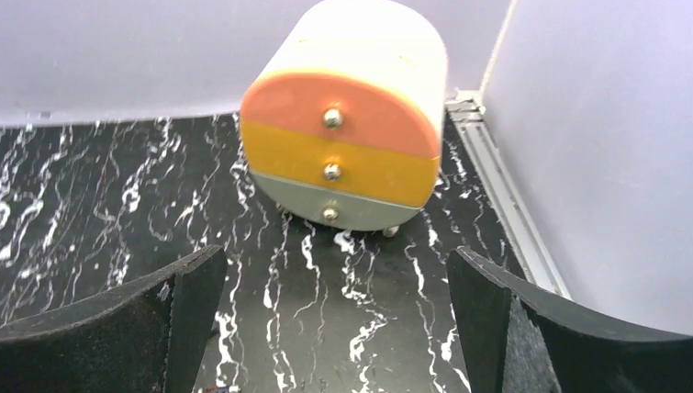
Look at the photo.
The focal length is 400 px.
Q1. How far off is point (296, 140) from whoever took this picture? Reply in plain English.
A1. Measured from the camera, point (296, 140) is 44.1 centimetres away.

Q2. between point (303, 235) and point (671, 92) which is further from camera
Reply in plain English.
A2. Comparing point (303, 235) with point (671, 92), the object at greater depth is point (303, 235).

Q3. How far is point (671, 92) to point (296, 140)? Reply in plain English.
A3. The distance of point (671, 92) from point (296, 140) is about 38.0 centimetres.

